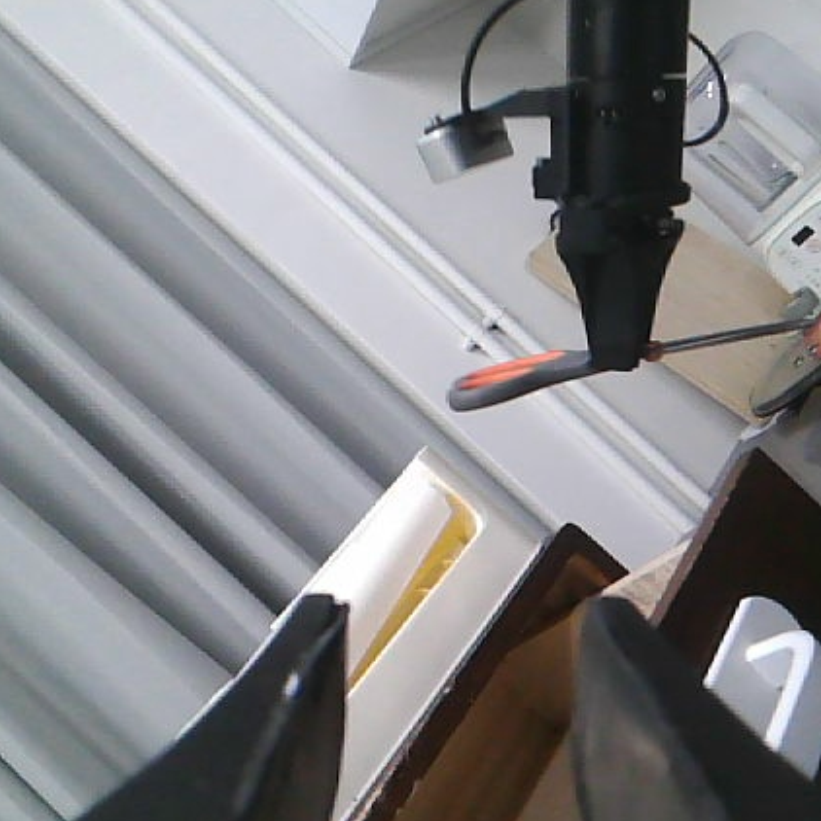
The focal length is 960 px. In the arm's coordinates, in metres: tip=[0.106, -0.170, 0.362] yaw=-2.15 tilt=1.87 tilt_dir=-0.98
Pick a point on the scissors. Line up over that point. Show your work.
Scissors: pixel (580, 366)
Going straight down, the gripper lands at: (585, 773)
Gap right in the picture ~ 0.117 m
Gap up in the picture ~ 0.351 m
Picture right, in the arm's axes = (cos(yaw), sin(yaw)) = (cos(-2.15), sin(-2.15)) = (-0.547, -0.837)
Picture up, in the arm's axes = (-sin(yaw), cos(yaw)) = (0.837, -0.547)
Move = gap right * picture right + gap up * picture up = 0.117 * (-0.547, -0.837) + 0.351 * (0.837, -0.547) = (0.230, -0.290) m
Target = tip + move = (0.106, -0.170) + (0.230, -0.290) = (0.336, -0.460) m
Length of the move = sqrt(0.230**2 + (-0.290)**2) = 0.370 m
Lined up to begin with (within 0.02 m)? 0.370 >= 0.02, so no
